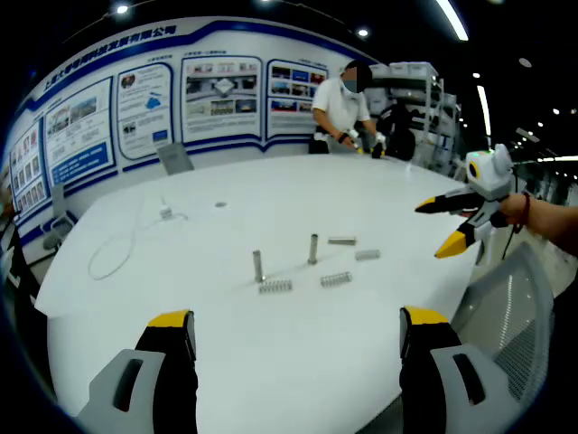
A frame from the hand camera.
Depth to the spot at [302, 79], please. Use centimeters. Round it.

Approximately 204 cm.

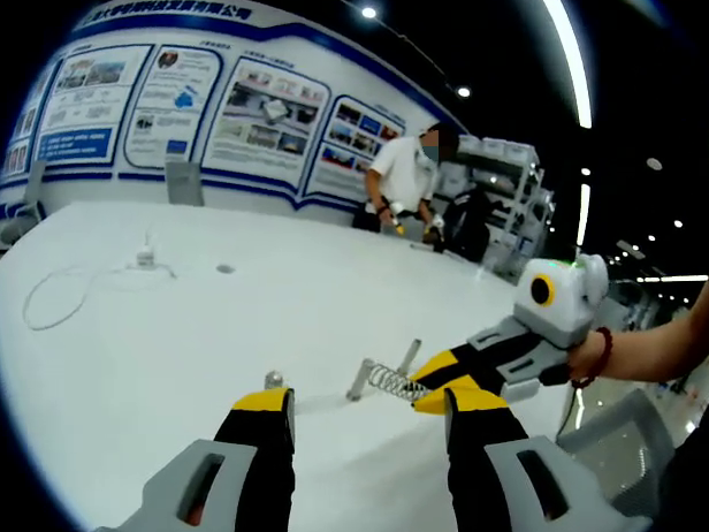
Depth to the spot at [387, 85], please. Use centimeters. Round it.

Approximately 212 cm.

